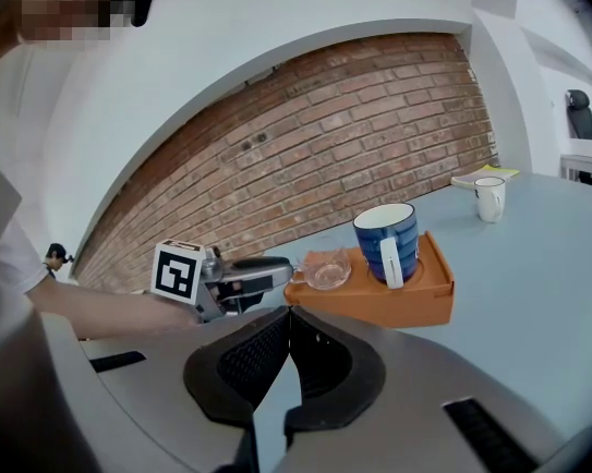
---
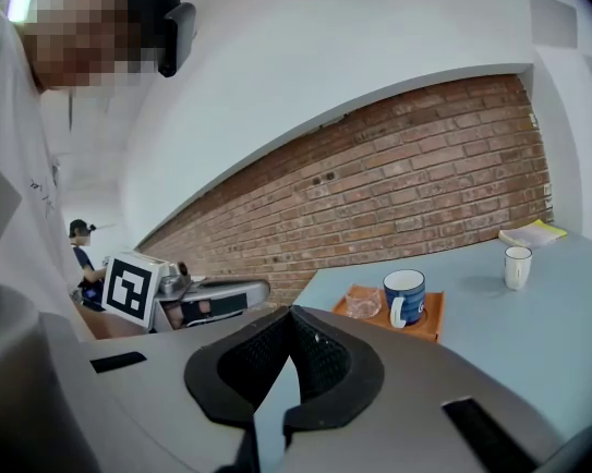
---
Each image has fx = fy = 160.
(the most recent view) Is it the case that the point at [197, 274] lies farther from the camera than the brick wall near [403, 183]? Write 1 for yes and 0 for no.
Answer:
1
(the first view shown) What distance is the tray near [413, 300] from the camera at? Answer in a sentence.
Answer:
Its depth is about 17.6 cm.
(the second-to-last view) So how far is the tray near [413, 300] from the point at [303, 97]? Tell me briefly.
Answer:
~67.8 cm
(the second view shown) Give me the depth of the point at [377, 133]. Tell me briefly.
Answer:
57.0 cm from the camera.
